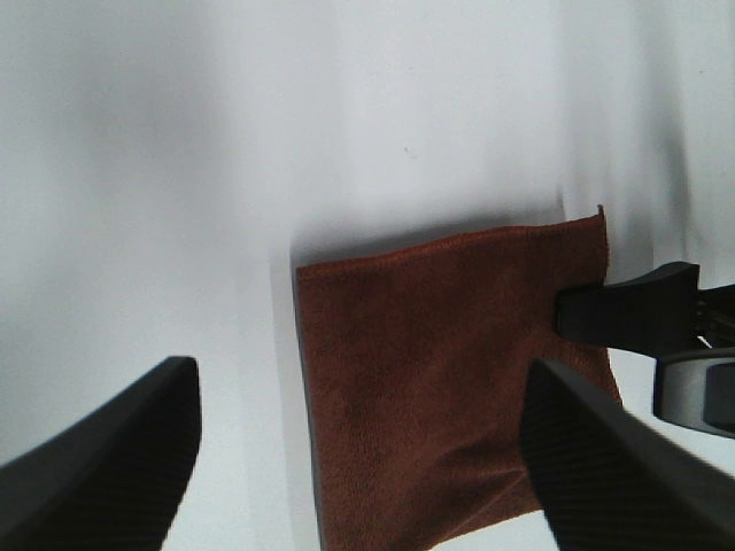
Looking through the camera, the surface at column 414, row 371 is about 0.271 m away.
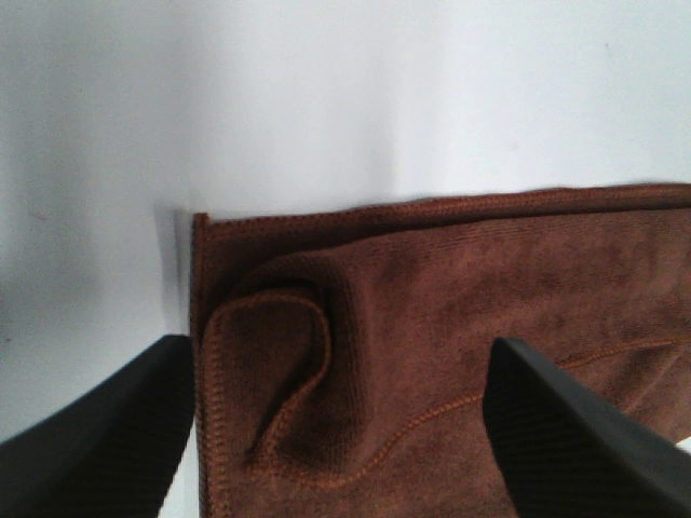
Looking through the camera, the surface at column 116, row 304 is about 0.144 m away.
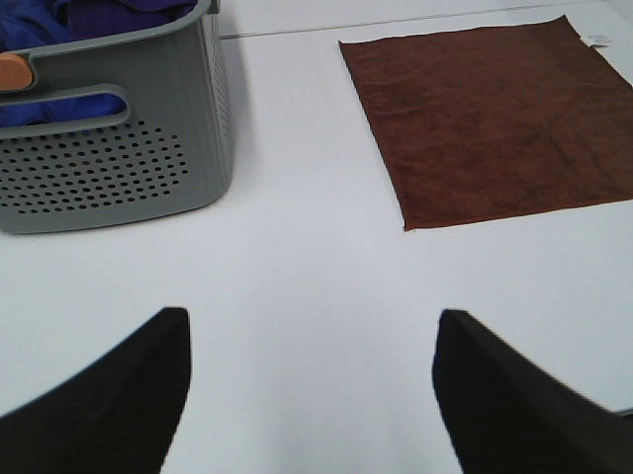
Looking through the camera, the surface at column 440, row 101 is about 0.587 m away.
